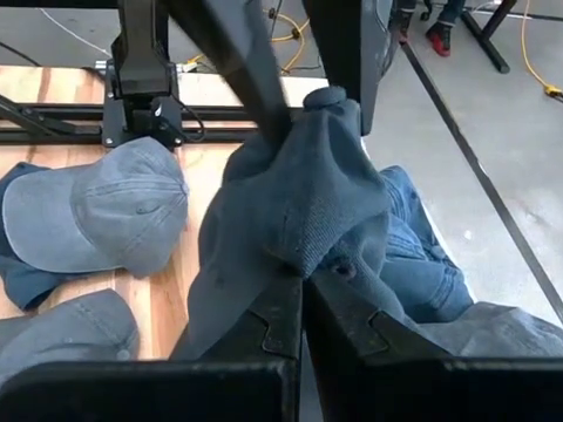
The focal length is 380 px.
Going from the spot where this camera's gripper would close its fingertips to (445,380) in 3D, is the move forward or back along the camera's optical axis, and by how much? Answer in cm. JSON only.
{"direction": "back", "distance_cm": 7.2}

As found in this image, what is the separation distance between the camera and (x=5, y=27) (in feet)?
6.366

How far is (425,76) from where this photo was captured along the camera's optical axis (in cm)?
255.9

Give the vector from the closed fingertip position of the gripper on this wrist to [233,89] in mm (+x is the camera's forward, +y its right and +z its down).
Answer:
(14, -23, -58)

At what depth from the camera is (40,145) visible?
0.586 metres

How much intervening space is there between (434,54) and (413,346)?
3.118 meters

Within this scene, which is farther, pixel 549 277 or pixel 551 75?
pixel 551 75

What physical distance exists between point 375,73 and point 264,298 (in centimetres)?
9.8

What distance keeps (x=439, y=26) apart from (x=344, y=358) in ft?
10.704

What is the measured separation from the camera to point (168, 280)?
51.5cm

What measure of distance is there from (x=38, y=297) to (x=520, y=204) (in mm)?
2258

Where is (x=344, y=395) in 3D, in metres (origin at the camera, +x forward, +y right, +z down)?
(0.068, 0.011, 0.033)

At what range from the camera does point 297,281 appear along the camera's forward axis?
0.297 feet

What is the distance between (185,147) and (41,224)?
0.269 meters

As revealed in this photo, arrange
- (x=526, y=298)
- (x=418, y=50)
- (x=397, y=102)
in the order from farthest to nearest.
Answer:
(x=418, y=50), (x=397, y=102), (x=526, y=298)

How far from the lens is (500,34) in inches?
122.26

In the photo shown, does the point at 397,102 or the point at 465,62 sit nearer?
the point at 397,102

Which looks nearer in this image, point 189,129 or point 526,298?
point 189,129

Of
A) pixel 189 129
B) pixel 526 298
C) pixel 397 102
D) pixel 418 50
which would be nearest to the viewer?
pixel 189 129

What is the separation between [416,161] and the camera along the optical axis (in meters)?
2.066

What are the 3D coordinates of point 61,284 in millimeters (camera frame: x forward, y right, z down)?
(474, -281, 94)

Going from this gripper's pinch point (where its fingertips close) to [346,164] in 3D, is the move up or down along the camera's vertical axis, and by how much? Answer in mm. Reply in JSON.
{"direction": "up", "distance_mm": 33}

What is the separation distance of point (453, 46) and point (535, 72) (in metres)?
0.654

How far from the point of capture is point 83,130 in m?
0.600

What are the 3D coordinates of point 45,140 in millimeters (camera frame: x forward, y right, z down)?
(583, -373, -112)

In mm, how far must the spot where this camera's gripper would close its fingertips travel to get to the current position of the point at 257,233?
19

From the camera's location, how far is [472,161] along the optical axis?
2.173 metres
